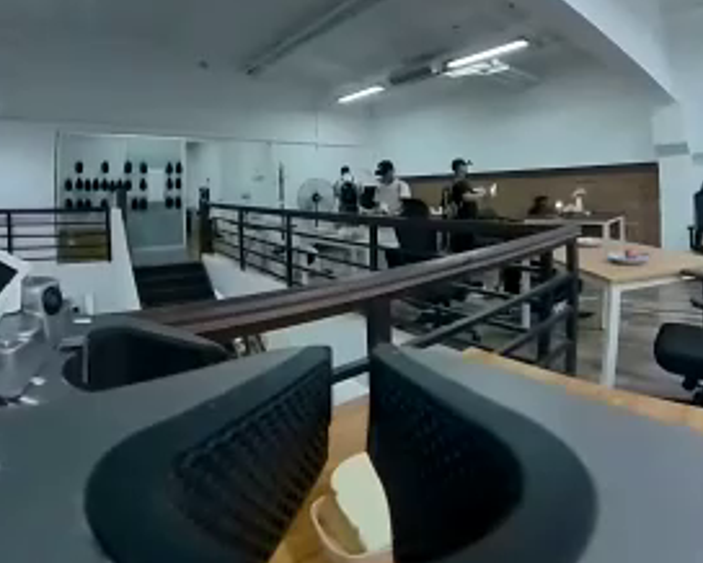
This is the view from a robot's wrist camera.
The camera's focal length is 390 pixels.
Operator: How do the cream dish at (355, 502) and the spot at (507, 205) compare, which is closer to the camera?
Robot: That's the cream dish at (355, 502).
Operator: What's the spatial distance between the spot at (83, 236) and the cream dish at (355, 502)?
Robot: About 6.67 m, straight-line.
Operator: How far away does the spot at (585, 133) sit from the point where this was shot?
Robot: Somewhere near 4.76 m.
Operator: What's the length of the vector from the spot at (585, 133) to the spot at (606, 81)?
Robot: Estimated: 0.80 m.
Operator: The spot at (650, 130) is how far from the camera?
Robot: That's 4.09 m.
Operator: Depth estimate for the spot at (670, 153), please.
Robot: Somewhere near 3.85 m.
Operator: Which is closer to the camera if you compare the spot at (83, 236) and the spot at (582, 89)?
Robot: The spot at (582, 89) is the nearer one.
